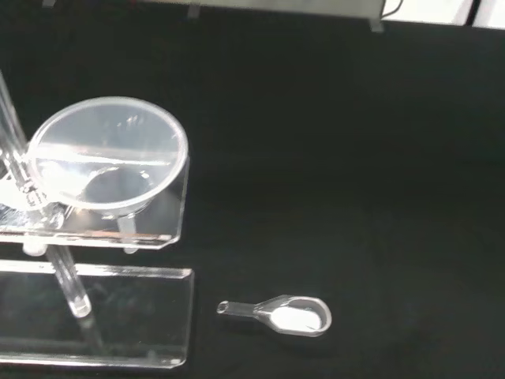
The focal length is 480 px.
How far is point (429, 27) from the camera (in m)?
0.846
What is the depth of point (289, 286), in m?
0.491
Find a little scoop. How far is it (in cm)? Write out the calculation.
Pixel: (304, 316)
Opposite edges: (218, 306), (331, 319)
Apparent size = sqrt((331 - 218)^2 + (319 - 306)^2) = 114 px
True size: about 10.8 cm
Distance from the camera = focal length * true size / apparent size = 480 * 10.8 / 114 = 45.5 cm
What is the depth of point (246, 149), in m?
0.614
